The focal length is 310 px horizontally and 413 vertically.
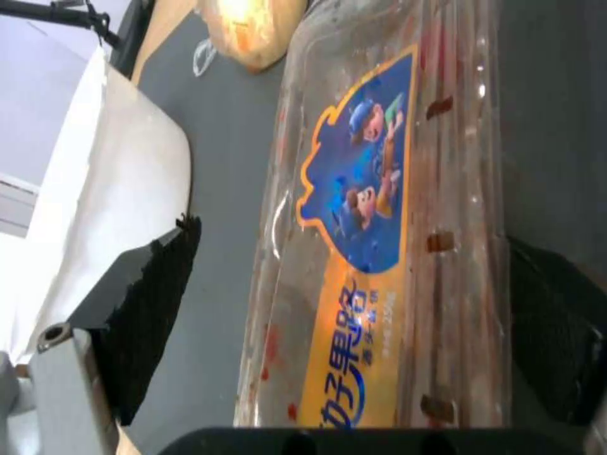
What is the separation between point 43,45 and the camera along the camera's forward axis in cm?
87.1

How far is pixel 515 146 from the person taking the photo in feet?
0.354

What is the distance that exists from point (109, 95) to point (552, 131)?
0.274 meters

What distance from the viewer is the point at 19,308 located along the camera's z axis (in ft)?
1.001

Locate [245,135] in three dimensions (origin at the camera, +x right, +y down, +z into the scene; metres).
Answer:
(-0.045, -0.054, 0.231)

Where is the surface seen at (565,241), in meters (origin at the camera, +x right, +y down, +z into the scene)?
(0.079, 0.002, 0.094)

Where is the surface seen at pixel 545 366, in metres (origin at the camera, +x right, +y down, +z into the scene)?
(0.060, 0.025, 0.076)

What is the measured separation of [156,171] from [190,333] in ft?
0.357

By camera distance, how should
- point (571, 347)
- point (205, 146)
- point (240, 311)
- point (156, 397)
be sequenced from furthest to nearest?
1. point (205, 146)
2. point (156, 397)
3. point (240, 311)
4. point (571, 347)

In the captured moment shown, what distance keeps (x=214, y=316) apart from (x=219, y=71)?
0.614 ft

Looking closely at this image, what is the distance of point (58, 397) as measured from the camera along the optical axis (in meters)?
0.058

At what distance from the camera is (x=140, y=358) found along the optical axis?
3.18 inches

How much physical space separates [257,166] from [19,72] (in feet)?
3.288

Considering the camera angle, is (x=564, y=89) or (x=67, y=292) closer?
(x=564, y=89)

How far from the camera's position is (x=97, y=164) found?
215mm

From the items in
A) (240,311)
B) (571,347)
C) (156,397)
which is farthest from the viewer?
(156,397)

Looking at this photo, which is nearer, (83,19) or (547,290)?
(547,290)

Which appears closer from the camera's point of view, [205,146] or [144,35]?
[205,146]

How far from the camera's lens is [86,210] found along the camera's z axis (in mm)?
210

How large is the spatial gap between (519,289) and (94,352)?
0.109 m

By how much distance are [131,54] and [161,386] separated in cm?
56.5

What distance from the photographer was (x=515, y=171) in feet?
0.349

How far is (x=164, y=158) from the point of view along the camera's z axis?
0.269m
